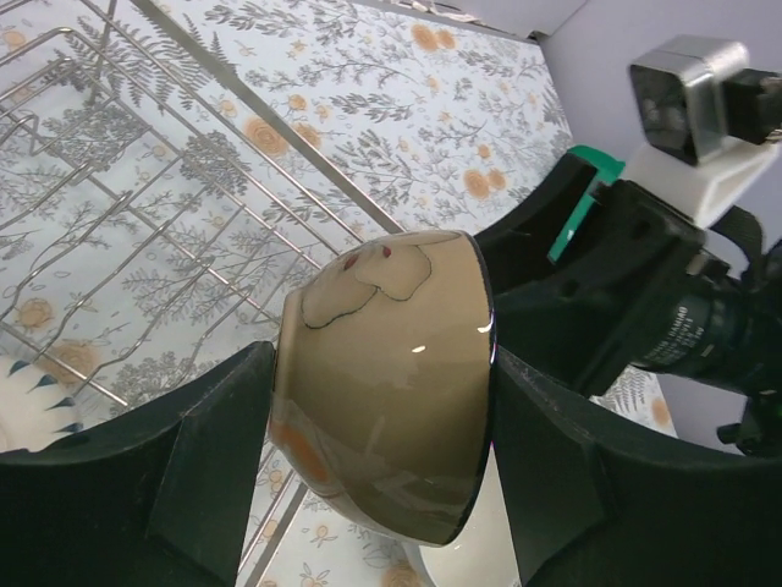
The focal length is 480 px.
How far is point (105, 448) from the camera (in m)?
0.070
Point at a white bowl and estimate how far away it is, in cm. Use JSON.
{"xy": [482, 557], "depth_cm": 42.9}
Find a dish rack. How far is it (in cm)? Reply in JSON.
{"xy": [172, 237], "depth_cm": 37.2}
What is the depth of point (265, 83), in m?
0.456
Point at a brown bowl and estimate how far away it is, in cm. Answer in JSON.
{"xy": [381, 404], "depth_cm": 13.2}
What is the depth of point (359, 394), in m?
0.133
